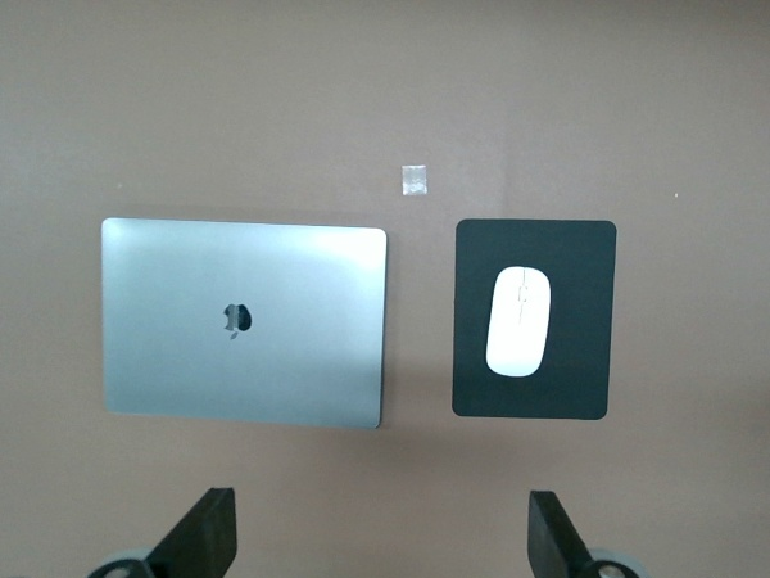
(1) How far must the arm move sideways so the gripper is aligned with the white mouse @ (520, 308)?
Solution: For the white mouse @ (520, 308): 11.9 centimetres to the right.
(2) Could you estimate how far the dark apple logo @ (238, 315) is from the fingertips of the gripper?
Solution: Approximately 40.5 centimetres.
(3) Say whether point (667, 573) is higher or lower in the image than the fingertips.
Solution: Point (667, 573) is lower in the image.
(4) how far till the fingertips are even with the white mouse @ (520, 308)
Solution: 35.7 centimetres or so.
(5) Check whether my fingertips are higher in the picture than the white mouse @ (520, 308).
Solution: No.
